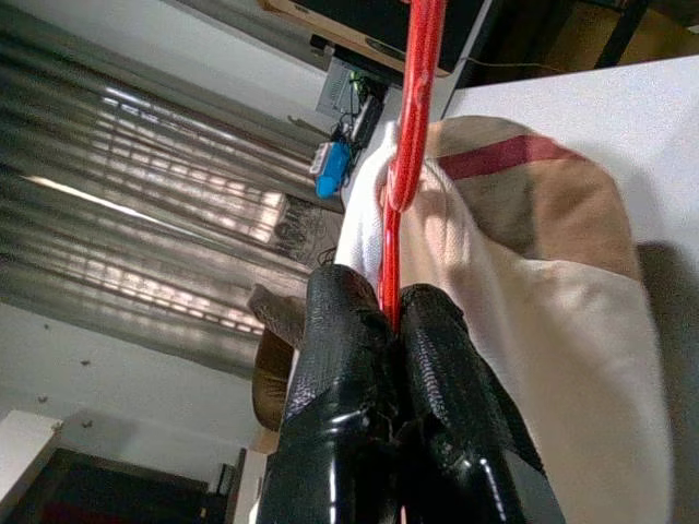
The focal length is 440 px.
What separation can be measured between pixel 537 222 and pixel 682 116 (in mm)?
99

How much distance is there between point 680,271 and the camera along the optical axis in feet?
0.63

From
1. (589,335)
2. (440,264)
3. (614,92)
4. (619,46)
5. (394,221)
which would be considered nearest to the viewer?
(394,221)

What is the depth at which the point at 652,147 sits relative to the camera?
0.23 m

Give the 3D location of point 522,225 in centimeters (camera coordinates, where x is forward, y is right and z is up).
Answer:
(20.7, 7.9, 1.4)

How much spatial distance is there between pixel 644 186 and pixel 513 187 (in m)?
0.08

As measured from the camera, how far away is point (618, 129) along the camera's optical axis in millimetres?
265

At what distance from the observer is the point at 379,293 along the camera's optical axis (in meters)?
0.10

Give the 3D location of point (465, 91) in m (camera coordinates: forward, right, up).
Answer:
(0.559, 0.143, 0.209)

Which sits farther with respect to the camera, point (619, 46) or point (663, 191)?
point (619, 46)

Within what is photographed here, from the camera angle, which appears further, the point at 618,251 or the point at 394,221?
the point at 618,251

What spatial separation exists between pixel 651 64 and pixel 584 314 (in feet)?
0.56

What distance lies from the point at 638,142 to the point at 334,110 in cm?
112.8

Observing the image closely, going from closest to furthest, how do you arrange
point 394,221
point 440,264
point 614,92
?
point 394,221
point 440,264
point 614,92

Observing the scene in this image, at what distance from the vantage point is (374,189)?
117 millimetres

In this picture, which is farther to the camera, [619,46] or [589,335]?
[619,46]

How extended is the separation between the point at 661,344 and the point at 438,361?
0.555 feet

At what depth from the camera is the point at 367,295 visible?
0.08m

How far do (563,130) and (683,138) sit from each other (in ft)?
0.35

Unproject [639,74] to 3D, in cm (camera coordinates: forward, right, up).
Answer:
(26.5, 17.3, 10.9)

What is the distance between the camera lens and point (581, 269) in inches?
7.61

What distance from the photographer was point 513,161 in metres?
0.22

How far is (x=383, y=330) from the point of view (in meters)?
0.07
